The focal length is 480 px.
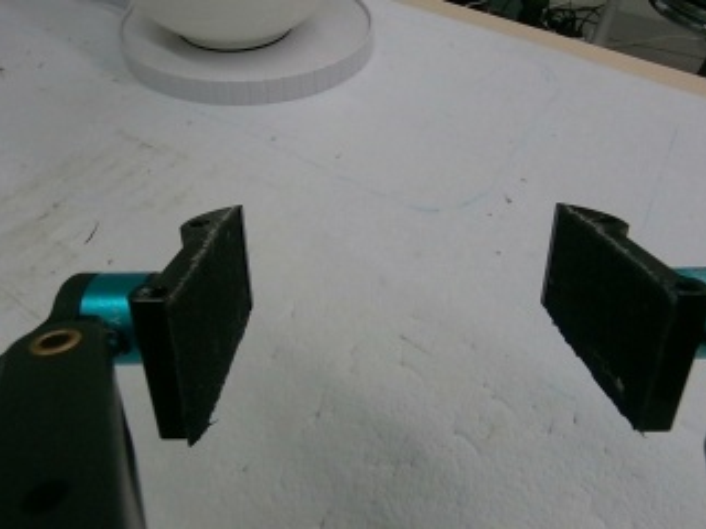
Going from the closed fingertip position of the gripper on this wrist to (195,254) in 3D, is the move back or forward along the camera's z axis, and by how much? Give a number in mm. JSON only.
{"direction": "back", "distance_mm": 26}

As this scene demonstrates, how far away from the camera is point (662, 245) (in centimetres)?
21.0

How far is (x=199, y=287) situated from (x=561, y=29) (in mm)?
2045

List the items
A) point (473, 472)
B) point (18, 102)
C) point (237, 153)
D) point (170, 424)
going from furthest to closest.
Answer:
point (18, 102)
point (237, 153)
point (473, 472)
point (170, 424)

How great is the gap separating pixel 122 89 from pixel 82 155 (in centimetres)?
6.4

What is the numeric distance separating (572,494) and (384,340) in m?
0.08

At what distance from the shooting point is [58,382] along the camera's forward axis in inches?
2.43

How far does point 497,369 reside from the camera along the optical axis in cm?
17.0

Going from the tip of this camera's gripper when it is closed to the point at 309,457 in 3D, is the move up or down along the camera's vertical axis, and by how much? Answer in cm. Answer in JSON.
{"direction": "down", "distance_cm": 5.4}

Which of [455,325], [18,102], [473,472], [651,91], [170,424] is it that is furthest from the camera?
[651,91]

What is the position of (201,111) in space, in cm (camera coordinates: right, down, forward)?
(-8.6, -8.7, 27.3)

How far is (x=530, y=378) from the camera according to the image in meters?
0.17

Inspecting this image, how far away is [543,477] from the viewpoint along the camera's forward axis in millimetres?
146

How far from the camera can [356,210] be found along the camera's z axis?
0.22 m

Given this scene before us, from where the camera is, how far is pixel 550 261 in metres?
0.12

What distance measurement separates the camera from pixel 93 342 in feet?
0.23

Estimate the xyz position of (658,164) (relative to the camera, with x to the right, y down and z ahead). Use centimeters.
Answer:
(16.1, -5.3, 24.8)

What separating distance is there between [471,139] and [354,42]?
10.7 centimetres

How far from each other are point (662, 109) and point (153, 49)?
0.31 m

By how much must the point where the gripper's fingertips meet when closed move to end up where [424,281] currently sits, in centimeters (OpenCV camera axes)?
(1.9, 0.0, 8.3)

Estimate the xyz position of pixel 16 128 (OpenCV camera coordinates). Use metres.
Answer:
(-0.181, -0.073, 0.259)

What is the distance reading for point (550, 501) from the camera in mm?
142

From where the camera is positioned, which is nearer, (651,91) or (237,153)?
(237,153)

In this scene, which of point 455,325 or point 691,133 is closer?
point 455,325

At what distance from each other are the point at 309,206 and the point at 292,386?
3.57 inches

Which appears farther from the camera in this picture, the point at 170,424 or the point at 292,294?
the point at 292,294

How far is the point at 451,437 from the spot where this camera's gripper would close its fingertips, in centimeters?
6.8
